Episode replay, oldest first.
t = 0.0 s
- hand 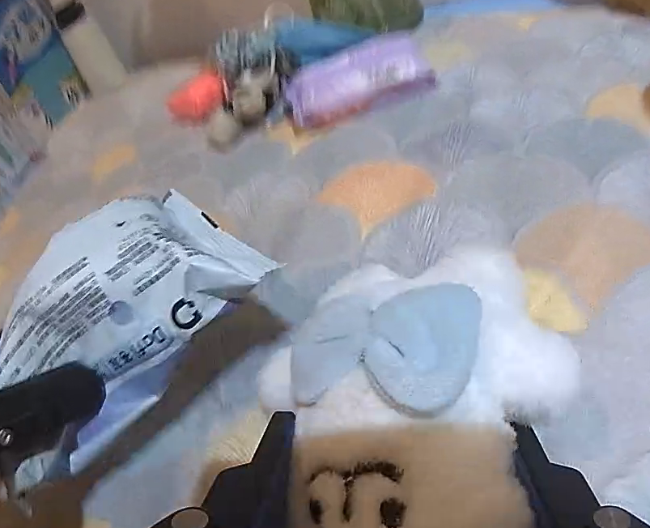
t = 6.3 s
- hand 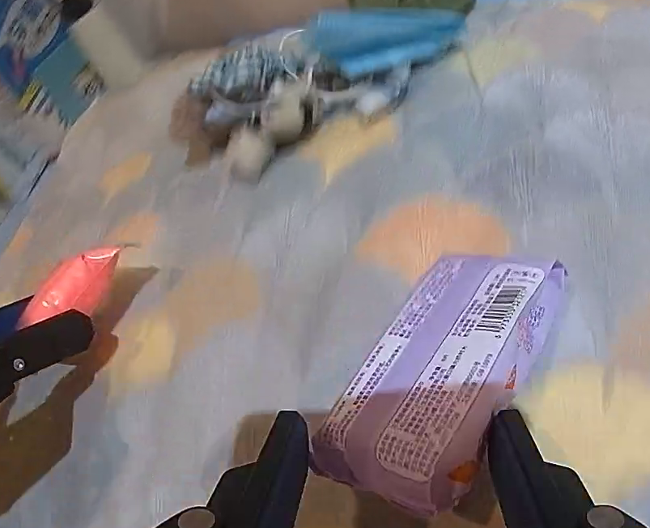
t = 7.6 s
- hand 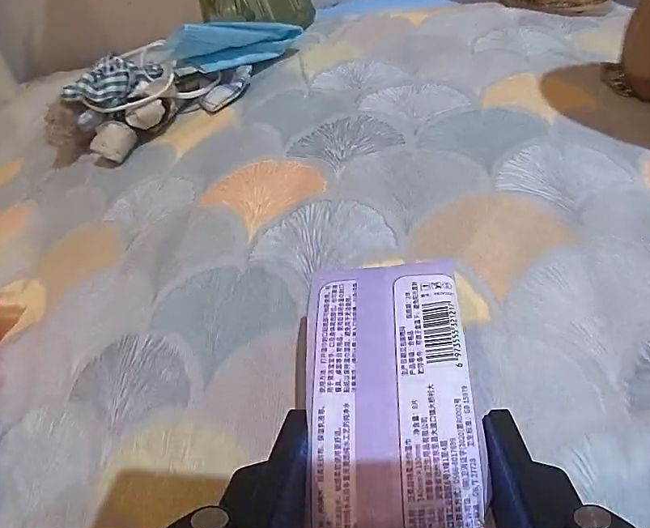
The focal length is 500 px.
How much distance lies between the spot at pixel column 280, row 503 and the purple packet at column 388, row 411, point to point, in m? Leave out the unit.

0.043

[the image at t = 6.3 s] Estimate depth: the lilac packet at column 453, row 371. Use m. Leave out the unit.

0.121

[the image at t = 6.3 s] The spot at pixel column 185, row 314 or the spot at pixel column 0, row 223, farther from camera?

spot at pixel column 0, row 223

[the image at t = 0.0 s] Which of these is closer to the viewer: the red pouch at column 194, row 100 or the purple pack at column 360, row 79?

purple pack

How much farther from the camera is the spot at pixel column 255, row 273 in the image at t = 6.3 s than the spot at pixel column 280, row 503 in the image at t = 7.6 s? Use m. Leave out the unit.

0.129

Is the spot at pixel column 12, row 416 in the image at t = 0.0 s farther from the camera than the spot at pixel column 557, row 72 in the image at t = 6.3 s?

No

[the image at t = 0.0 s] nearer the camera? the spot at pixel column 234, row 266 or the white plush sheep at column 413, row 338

white plush sheep at column 413, row 338

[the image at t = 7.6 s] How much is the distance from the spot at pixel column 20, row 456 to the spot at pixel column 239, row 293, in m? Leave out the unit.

0.108

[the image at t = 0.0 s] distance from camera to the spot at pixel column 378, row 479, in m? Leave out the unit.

0.097

